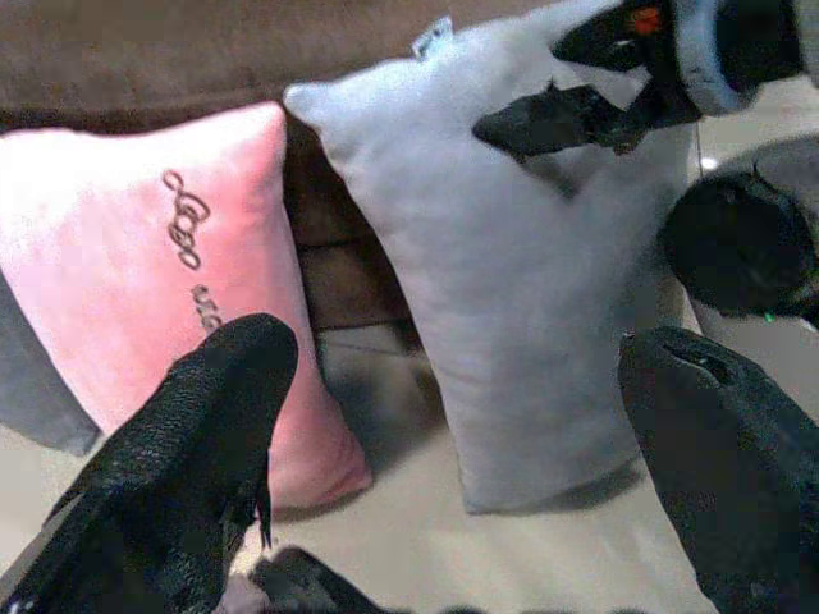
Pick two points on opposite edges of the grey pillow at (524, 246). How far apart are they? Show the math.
Actual size ≈ 19.3 cm
Endpoints: (408, 299), (686, 174)
Size in the image = √((686 − 408)² + (299 − 174)²) = 305 px
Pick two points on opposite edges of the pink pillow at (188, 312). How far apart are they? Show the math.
Actual size ≈ 21.2 cm
Endpoints: (47, 347), (301, 286)
Size in the image = √((301 − 47)² + (347 − 286)²) = 261 px
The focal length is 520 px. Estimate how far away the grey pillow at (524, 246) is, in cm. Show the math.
Depth = focal length × actual size ÷ size in the image = 520 × 19.3 ÷ 305 = 32.9 cm
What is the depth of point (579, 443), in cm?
42.5
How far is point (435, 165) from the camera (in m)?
0.30
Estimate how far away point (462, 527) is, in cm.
50.9
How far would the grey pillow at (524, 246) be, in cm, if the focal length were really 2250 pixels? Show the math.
Depth = focal length × actual size ÷ size in the image = 2250 × 19.3 ÷ 305 = 142.4 cm
